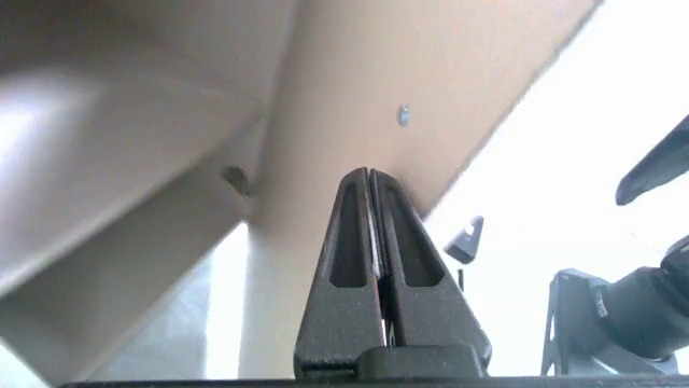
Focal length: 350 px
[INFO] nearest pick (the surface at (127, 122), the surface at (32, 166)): The surface at (32, 166)
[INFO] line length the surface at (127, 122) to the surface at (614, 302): 58.8 cm
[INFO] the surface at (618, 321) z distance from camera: 36.1 cm
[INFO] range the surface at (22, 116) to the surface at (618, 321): 66.1 cm
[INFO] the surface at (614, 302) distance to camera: 37.1 cm
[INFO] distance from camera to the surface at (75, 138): 38.0 cm
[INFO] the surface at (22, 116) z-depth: 36.8 cm
